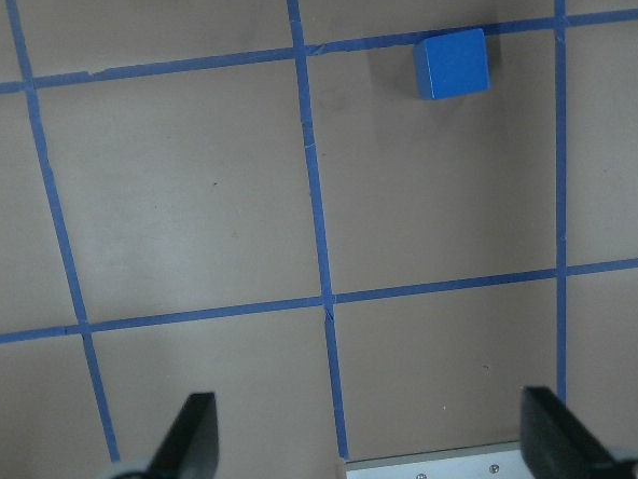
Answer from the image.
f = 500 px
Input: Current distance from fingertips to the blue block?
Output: The fingertips are 32 centimeters from the blue block.
